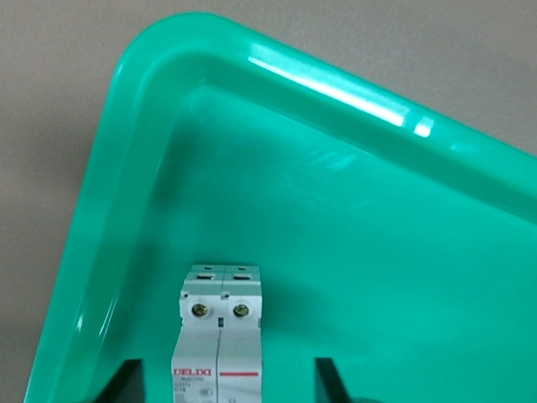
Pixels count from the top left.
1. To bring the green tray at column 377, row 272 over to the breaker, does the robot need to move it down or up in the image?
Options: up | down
down
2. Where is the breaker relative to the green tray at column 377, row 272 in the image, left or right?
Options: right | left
left
